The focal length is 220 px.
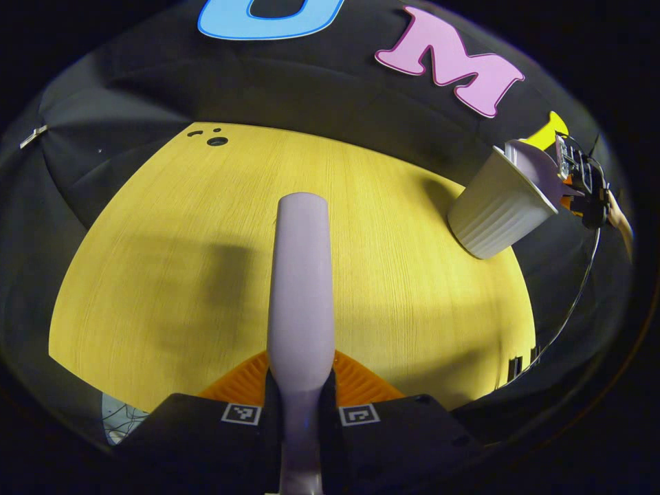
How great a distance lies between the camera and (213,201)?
339mm

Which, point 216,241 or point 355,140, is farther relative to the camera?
point 355,140

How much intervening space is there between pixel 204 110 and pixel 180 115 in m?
0.089

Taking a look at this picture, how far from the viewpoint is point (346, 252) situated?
36.0 centimetres

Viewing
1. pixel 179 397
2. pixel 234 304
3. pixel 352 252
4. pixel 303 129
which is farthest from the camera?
pixel 303 129

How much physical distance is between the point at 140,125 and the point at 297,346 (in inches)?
28.80

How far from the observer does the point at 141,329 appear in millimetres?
184

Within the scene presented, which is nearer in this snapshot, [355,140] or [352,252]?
[352,252]

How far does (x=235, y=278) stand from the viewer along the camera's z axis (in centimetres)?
27.5

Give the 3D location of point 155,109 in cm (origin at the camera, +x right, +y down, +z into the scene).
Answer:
(-47.2, -46.1, 34.9)

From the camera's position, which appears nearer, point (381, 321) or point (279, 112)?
point (381, 321)

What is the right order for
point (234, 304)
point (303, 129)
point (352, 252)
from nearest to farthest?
point (234, 304) → point (352, 252) → point (303, 129)

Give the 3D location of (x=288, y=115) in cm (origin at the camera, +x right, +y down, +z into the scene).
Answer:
(-10.0, -41.7, 50.2)

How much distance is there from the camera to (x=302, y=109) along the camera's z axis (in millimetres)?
482

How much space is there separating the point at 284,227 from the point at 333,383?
98 mm

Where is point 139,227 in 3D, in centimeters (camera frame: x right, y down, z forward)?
(-31.1, -4.0, 26.1)

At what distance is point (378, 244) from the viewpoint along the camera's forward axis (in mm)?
393

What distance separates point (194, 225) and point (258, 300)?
0.174 metres

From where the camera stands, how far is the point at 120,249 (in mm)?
229

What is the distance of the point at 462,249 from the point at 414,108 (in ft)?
1.410

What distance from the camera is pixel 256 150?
1.529 ft

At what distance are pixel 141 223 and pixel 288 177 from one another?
30.7 cm

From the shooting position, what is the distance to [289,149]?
1.643 feet
